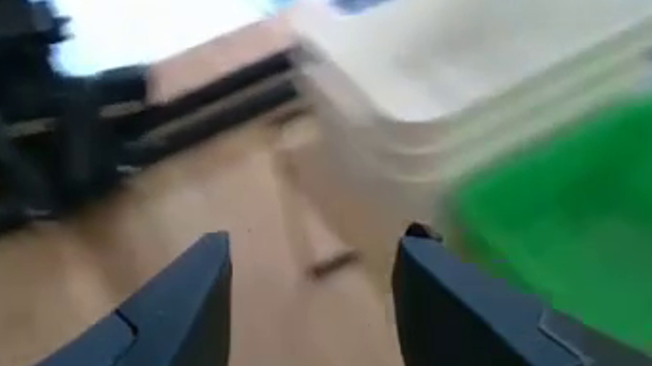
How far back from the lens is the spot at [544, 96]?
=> approx. 14.0 in
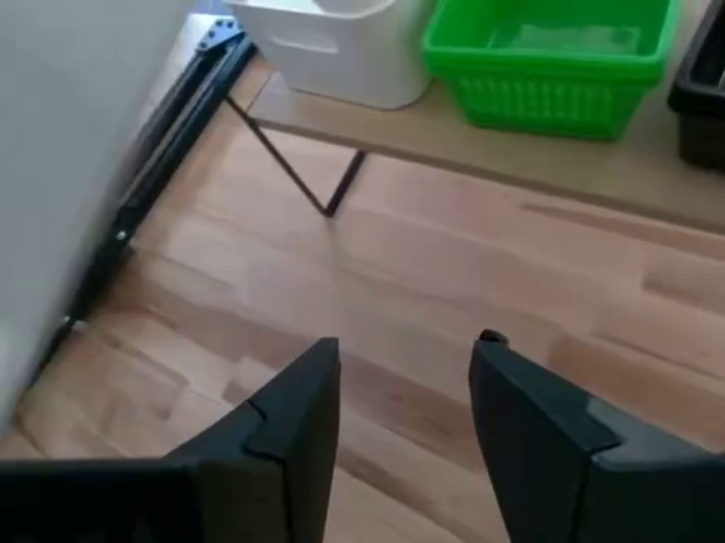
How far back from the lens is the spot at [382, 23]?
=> approx. 10.8 in
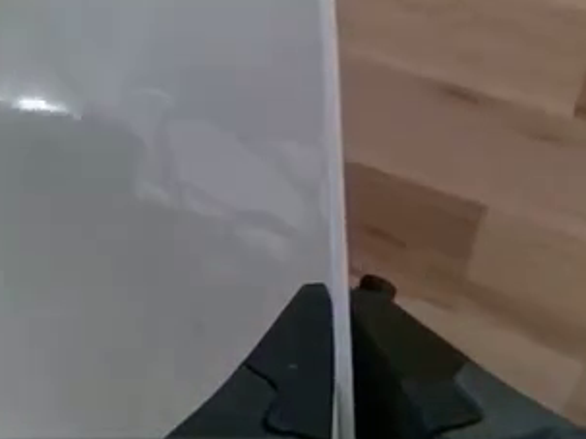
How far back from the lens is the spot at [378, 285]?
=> approx. 9.9 in
